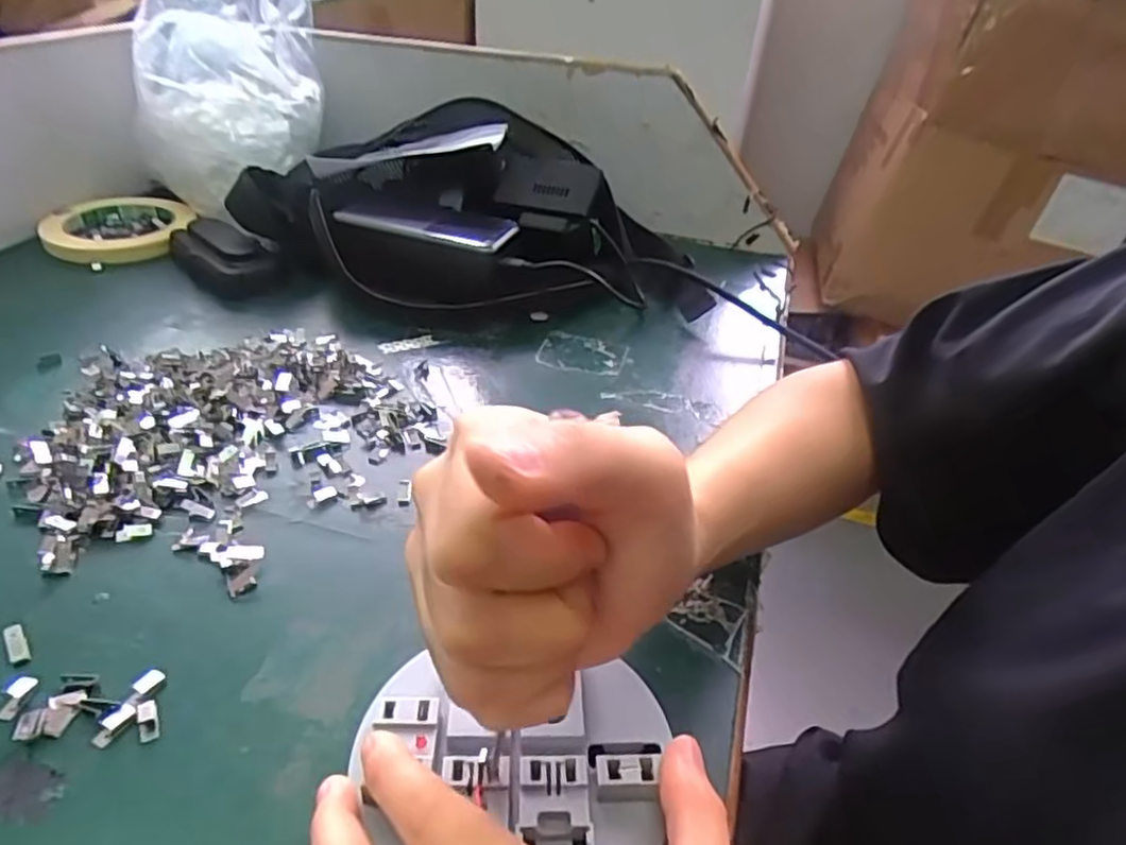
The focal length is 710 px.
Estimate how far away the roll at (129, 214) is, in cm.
56.4
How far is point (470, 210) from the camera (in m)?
0.485
